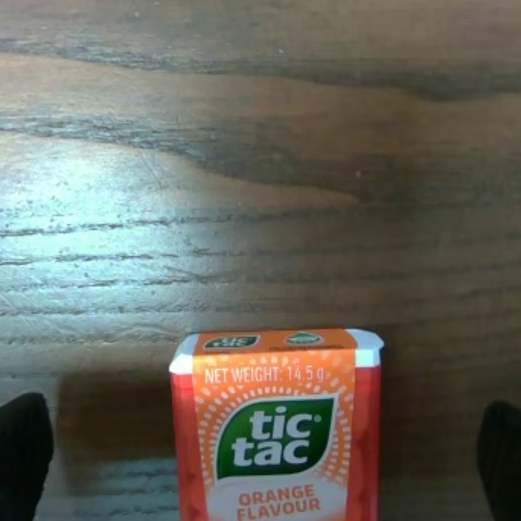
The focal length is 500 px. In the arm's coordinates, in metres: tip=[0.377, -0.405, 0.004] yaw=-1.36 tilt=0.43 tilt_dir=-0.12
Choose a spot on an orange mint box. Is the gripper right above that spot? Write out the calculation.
Orange mint box: pixel (276, 389)
Going straight down, the gripper lands at: (255, 430)
Error right in the image ≈ 0.002 m
Error up in the image ≈ 0.011 m
Image right, in the arm's axes = (cos(yaw), sin(yaw)) = (cos(-1.36), sin(-1.36)) = (0.209, -0.978)
Image up, in the arm's axes = (-sin(yaw), cos(yaw)) = (0.978, 0.209)
Move = error right * image right + error up * image up = 0.002 * (0.209, -0.978) + 0.011 * (0.978, 0.209) = (0.011, 0.000) m
Goal = tip + move = (0.377, -0.405) + (0.011, 0.000) = (0.388, -0.405) m
Length of the move = sqrt(0.011^2 + 0.000^2) = 0.011 m
Lined up (within 0.02 m)? 0.011 < 0.02, so yes
